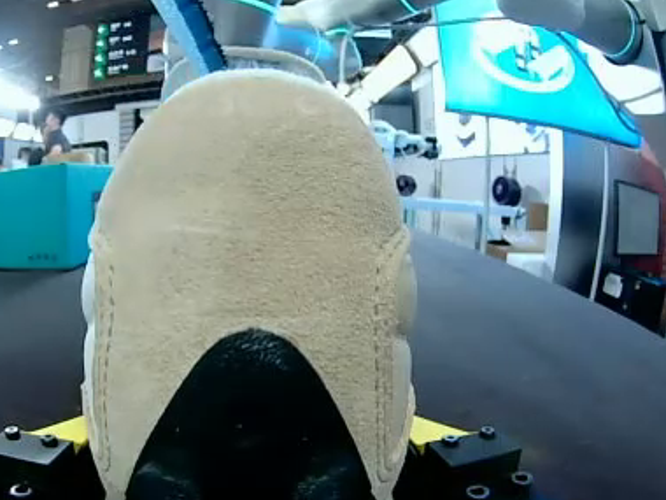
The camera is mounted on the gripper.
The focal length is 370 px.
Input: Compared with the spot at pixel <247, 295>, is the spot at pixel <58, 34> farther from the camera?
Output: Yep
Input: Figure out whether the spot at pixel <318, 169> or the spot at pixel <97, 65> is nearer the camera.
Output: The spot at pixel <318, 169> is nearer the lens.
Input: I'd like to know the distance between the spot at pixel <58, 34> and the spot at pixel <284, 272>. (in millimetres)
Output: Roughly 7514 mm in a straight line.
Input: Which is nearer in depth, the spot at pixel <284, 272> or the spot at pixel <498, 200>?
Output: Looks like the spot at pixel <284, 272>.
